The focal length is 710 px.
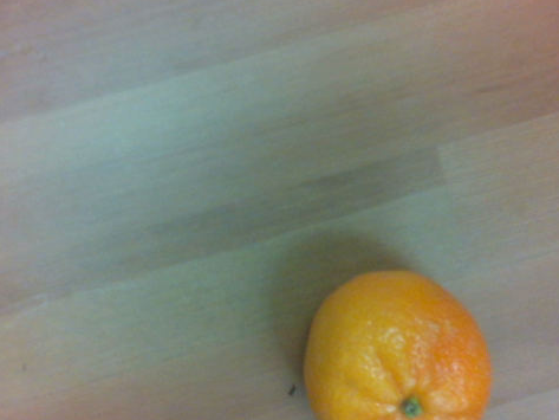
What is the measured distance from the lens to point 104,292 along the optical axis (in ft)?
0.727

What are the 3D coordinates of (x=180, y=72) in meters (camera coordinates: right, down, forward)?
(-0.031, -0.042, 0.218)

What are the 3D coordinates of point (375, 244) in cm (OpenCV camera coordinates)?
(3.0, 1.1, 22.9)

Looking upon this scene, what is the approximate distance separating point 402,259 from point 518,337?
4.5 centimetres

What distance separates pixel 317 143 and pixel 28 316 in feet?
0.341

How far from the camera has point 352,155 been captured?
22.6 centimetres

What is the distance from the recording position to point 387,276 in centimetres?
20.6

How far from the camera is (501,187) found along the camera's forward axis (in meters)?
0.231

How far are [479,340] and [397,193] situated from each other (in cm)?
5.1

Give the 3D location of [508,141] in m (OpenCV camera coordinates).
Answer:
(0.072, -0.022, 0.230)

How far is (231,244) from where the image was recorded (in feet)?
0.736

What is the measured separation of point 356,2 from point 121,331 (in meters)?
0.125

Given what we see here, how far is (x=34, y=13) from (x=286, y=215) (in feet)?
0.323

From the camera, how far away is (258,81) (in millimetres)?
221

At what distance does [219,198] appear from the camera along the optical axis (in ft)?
0.732

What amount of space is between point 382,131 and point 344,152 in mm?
13

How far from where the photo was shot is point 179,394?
226mm

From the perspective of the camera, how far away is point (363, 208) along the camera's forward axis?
228 millimetres
